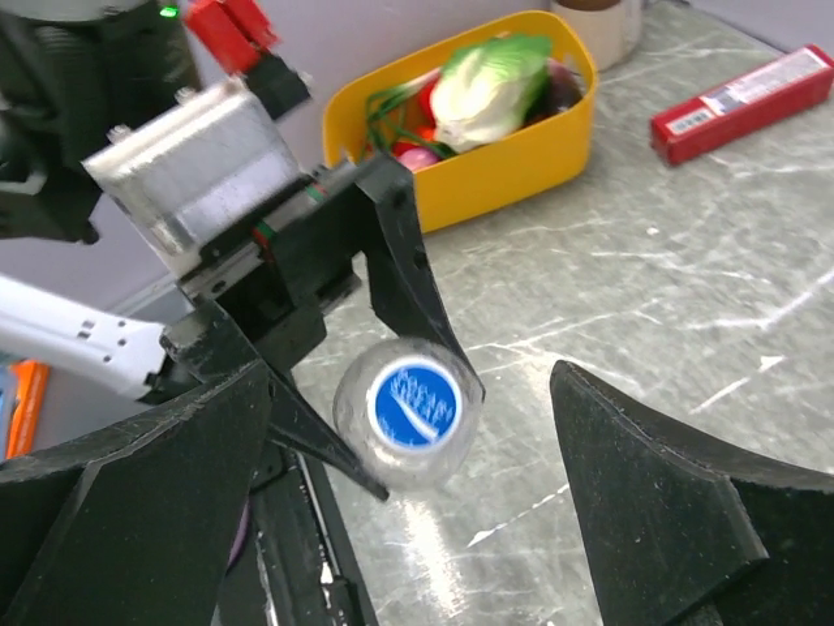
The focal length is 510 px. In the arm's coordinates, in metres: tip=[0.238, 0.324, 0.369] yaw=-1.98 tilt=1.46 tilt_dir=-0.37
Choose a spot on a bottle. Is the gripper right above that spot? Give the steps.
Bottle: at (409, 398)
Going straight down, the gripper lands at: (459, 436)
Error right in the image ≈ -0.018 m
Error up in the image ≈ 0.015 m
Image right, in the arm's axes = (cos(yaw), sin(yaw)) = (cos(-1.98), sin(-1.98)) = (-0.398, -0.917)
Image up, in the arm's axes = (-sin(yaw), cos(yaw)) = (0.917, -0.398)
Move = error right · image right + error up · image up = -0.018 · (-0.398, -0.917) + 0.015 · (0.917, -0.398) = (0.021, 0.011) m
Target = tip + move = (0.238, 0.324) + (0.021, 0.011) = (0.259, 0.335) m
Distance to move = √(0.021² + 0.011²) = 0.024 m
Lined up (within 0.02 m)? 0.024 ≥ 0.02, so no
